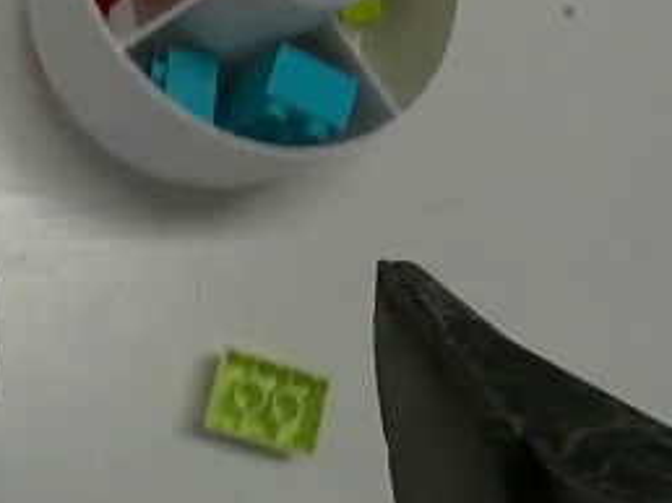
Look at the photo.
Prompt: i wonder if the small lime green brick at pixel <266, 402> is wider than 1.5 cm
Response: yes

